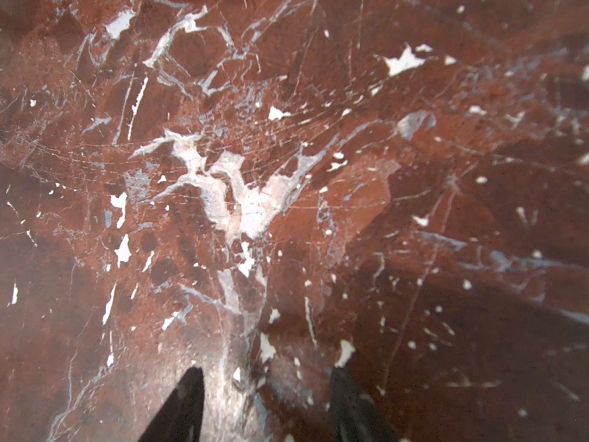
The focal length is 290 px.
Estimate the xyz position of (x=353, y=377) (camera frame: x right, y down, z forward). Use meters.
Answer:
(0.019, 0.049, 0.100)

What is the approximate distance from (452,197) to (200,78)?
0.12 meters

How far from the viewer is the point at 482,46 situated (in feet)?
0.34

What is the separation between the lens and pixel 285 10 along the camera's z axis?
0.417ft

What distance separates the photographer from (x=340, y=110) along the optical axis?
0.11 meters

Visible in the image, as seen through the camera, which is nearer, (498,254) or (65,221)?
(498,254)

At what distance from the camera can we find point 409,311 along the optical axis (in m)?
0.10

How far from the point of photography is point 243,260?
0.382 feet

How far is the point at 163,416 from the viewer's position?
70 millimetres

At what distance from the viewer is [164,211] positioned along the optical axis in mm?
130

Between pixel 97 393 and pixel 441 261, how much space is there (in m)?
0.15

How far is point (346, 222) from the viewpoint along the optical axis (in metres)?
0.11

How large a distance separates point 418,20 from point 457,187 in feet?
0.20

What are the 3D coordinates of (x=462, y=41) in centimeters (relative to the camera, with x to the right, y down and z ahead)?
(5.7, -5.8, 10.6)

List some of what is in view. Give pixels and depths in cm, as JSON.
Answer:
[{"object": "floor", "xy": [262, 133], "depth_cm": 12.2}]

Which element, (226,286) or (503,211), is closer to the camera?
(503,211)

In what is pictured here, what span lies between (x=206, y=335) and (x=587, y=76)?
14.9cm

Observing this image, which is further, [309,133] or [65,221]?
[65,221]
